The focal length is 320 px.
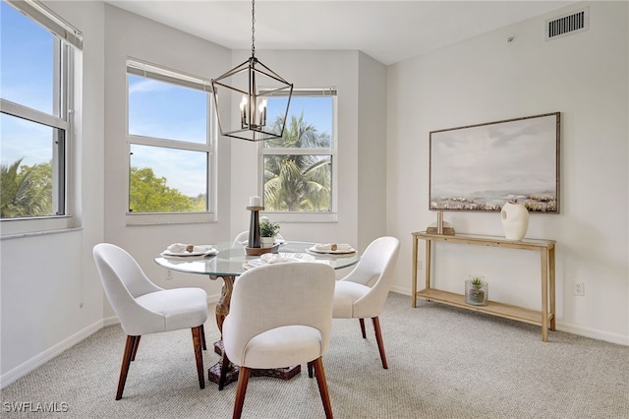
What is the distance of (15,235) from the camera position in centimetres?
197

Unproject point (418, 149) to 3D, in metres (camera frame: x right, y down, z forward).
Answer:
(1.22, -0.70, 3.80)

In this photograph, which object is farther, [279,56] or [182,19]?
[279,56]

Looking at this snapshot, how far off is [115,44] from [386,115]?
2941 mm

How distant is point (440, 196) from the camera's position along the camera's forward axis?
3570 millimetres

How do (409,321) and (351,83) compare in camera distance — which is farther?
(351,83)

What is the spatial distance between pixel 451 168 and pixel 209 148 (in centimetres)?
263

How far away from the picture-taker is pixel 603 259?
8.60 feet

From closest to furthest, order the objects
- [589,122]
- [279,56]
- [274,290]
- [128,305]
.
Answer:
[274,290] → [128,305] → [589,122] → [279,56]

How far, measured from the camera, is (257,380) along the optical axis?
1959mm

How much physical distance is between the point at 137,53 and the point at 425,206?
333 cm

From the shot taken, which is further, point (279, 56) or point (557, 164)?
point (279, 56)

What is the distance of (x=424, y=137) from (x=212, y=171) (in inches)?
95.9

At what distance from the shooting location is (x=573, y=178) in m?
2.75

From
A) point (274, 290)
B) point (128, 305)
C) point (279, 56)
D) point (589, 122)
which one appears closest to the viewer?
point (274, 290)

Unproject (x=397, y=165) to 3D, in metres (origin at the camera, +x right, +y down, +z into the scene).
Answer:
(1.02, -0.54, 3.98)

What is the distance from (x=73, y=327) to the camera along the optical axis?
8.03ft

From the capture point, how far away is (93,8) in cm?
271

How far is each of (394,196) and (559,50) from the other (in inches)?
80.9

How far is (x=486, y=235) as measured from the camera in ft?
10.6

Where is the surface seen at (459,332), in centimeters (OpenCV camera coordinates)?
(122, 104, 273)

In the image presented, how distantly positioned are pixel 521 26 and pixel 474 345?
291 centimetres

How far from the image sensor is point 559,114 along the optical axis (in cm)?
280
